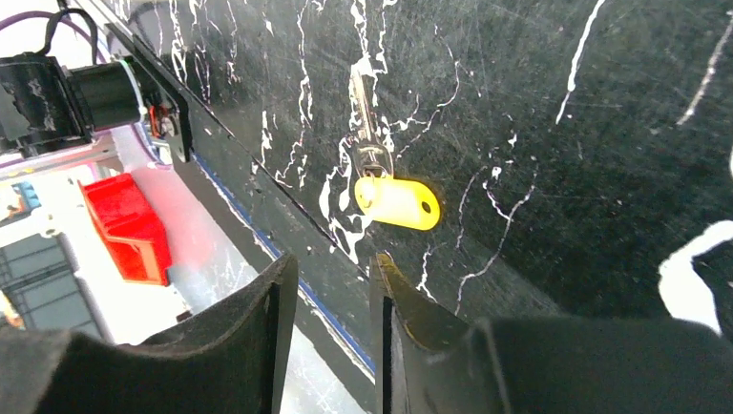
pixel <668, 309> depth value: 0.12 meters
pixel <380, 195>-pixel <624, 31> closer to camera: pixel <624, 31>
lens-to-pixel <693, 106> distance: 0.10 meters
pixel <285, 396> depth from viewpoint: 0.45 meters
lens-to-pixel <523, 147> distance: 0.13 meters
